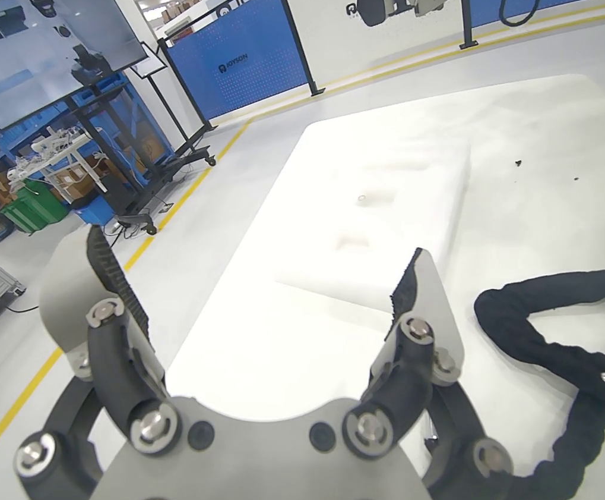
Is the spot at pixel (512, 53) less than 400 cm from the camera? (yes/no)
Yes.

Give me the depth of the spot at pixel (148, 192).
About 235 cm.

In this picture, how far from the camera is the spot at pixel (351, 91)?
About 275 cm.

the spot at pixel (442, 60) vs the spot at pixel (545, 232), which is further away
The spot at pixel (442, 60).

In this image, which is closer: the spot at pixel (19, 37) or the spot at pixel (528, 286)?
The spot at pixel (528, 286).

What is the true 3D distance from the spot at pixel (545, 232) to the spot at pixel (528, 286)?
About 10 cm.

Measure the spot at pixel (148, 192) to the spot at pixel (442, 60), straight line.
About 281 cm.

